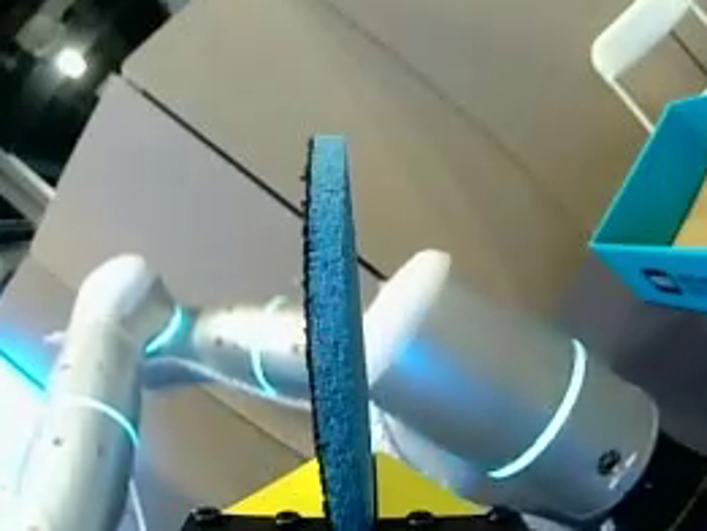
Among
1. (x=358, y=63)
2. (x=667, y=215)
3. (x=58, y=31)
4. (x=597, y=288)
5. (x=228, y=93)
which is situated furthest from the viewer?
(x=58, y=31)

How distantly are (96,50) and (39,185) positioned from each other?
1689mm

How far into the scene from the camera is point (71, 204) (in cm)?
174.4

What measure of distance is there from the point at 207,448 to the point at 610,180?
1.83 m

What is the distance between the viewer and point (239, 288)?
5.938ft

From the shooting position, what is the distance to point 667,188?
815mm

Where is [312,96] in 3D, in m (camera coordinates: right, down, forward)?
(-0.130, -0.536, 1.755)

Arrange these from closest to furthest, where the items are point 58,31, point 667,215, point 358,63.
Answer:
point 667,215
point 358,63
point 58,31

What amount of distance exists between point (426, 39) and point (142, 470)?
6.125ft

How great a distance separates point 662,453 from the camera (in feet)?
1.03

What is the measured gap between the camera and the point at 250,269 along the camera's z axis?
1.77 meters

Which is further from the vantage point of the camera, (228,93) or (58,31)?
(58,31)

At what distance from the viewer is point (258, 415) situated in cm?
205.0

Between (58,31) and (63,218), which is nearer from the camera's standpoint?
(63,218)

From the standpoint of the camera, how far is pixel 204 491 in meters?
1.99

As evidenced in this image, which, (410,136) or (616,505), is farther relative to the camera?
(410,136)

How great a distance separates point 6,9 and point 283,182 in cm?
524.4

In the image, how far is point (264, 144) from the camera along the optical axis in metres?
1.67

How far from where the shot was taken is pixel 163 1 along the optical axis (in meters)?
5.62

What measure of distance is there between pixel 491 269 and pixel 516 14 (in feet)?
2.97

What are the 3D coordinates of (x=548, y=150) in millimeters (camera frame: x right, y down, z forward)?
(719, -422, 1991)

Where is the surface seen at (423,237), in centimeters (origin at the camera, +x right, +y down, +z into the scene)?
(22.5, -9.1, 181.8)

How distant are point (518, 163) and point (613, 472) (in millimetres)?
1850
